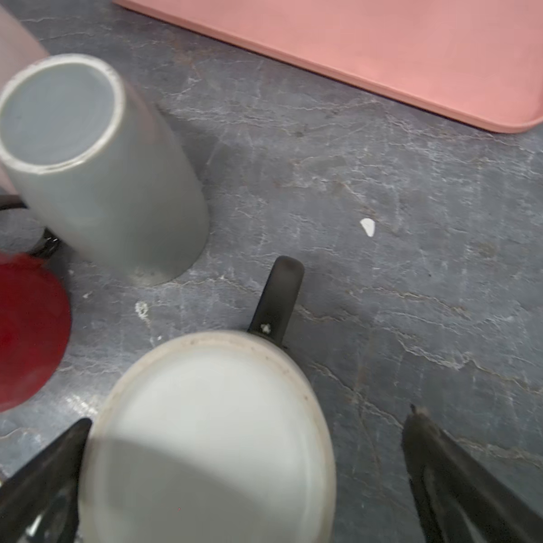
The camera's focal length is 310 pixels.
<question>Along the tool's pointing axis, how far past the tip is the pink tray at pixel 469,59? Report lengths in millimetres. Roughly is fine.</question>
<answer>213mm ahead.</answer>
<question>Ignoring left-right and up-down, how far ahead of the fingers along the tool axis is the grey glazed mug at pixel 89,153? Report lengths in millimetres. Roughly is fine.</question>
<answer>Close to 53mm.</answer>
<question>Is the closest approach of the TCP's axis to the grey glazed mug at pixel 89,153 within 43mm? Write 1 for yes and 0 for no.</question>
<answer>0</answer>
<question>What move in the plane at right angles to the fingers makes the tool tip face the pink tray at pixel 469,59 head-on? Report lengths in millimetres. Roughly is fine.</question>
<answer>I'd say 172mm to the right and 111mm up.</answer>
